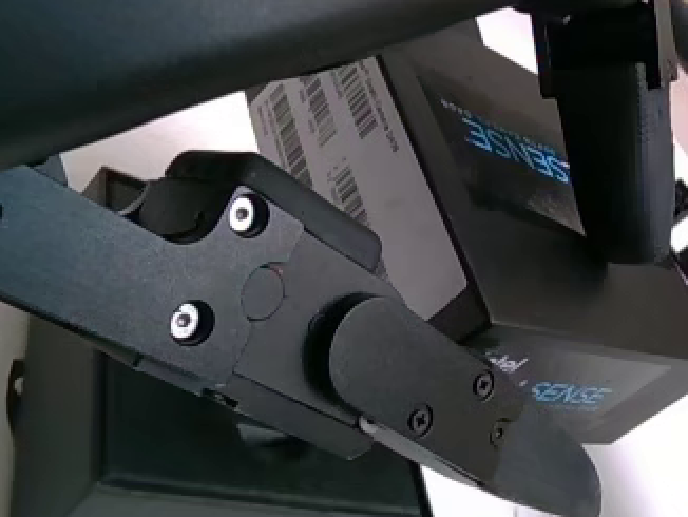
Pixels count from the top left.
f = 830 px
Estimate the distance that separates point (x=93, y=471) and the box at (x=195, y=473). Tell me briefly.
Approximately 18 mm.
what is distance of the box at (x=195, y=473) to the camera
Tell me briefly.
158 mm from the camera.
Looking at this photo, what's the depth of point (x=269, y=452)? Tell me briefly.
Depth: 170 mm.
